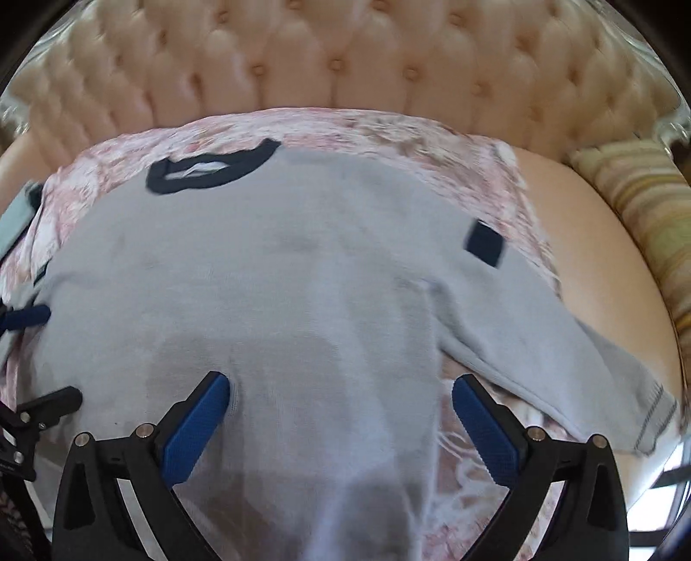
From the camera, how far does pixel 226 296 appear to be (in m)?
0.134

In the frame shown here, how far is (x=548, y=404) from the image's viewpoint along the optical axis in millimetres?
113

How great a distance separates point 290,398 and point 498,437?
0.083 m

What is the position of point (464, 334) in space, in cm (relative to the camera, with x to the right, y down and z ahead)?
(7.0, 2.3, 13.3)

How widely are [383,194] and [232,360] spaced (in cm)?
14.5

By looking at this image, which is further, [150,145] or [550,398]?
[150,145]

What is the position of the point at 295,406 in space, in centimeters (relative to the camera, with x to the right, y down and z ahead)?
(-1.9, 4.9, 10.5)

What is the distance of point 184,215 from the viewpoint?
0.544ft

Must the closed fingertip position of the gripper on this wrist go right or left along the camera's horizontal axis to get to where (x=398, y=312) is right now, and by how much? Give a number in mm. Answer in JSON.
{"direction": "right", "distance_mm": 30}

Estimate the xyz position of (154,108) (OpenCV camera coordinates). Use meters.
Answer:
(-0.396, -0.395, 0.358)

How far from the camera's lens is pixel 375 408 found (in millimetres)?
108

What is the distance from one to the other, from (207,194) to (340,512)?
0.721 ft

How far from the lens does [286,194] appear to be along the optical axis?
17.6 centimetres

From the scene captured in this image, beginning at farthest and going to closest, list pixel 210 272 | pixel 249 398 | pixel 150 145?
pixel 150 145
pixel 210 272
pixel 249 398

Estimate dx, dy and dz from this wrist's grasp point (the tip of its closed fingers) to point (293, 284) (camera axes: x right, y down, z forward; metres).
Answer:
(-0.025, -0.041, 0.009)

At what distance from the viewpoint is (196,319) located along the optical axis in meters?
0.125

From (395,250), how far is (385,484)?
0.412ft

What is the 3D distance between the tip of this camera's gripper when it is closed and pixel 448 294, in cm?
7.2

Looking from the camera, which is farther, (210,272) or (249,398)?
(210,272)

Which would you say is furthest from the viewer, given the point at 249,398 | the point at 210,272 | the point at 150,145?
the point at 150,145

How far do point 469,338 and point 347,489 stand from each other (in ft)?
0.326

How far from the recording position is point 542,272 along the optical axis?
18.1 centimetres

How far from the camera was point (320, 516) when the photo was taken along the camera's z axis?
80 mm

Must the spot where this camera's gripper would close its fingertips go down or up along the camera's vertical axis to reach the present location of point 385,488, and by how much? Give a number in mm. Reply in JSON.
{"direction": "down", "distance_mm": 47}

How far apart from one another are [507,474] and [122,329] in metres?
0.191

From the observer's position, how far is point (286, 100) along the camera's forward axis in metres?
0.387
